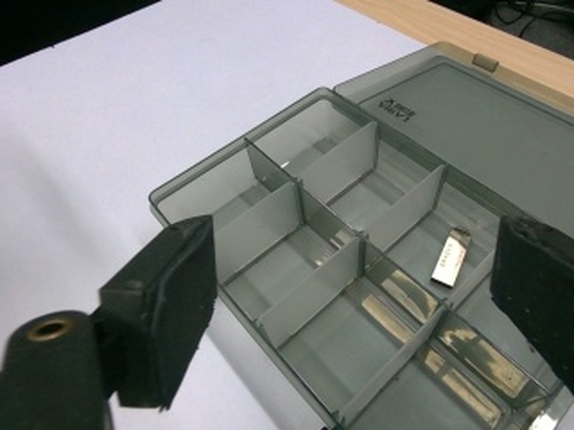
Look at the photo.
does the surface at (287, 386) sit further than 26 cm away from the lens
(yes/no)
no
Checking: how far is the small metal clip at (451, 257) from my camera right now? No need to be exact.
21 cm
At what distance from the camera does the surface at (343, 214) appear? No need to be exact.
24 cm
